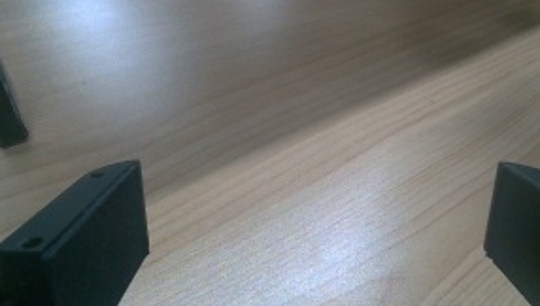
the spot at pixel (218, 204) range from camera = 17.6 centimetres
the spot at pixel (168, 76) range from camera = 23.8 centimetres
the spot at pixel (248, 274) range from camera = 15.4 centimetres
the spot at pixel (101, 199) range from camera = 7.9 centimetres
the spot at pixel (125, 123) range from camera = 20.9 centimetres
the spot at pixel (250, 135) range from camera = 20.8 centimetres
